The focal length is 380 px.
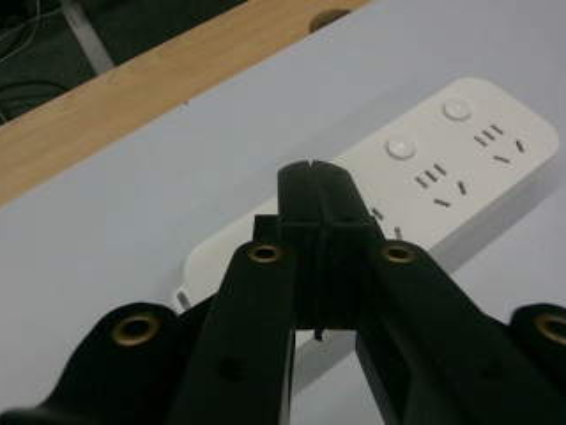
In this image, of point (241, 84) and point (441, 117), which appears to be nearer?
point (441, 117)

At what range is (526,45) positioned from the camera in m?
0.276

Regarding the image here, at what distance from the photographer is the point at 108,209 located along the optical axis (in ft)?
0.781

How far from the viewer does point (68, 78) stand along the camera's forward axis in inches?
53.81

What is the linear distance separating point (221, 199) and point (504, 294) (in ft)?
0.535

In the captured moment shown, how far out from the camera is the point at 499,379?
0.049 m

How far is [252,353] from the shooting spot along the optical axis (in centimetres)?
5.4

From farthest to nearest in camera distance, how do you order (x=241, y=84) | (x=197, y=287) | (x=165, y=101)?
(x=165, y=101) → (x=241, y=84) → (x=197, y=287)

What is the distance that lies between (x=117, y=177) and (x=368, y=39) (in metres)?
0.211

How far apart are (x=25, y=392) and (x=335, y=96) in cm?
25.1

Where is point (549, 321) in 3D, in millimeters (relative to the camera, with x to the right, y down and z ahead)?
(43, 18, 62)

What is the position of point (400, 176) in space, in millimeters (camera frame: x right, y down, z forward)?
(60, -18, 195)

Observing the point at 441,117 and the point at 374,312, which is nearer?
the point at 374,312

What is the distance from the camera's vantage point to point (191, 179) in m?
0.244

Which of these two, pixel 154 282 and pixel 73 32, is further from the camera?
pixel 73 32

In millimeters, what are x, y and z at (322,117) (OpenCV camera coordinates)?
(27, -64, 259)

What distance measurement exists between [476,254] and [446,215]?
0.129 feet

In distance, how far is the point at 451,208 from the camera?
0.184 meters

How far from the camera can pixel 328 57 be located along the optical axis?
0.945 ft

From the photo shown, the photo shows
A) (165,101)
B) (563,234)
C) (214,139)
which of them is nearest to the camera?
(563,234)

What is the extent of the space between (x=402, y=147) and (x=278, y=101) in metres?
0.105

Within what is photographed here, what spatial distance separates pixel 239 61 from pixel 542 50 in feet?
0.749

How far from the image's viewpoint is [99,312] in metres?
0.207
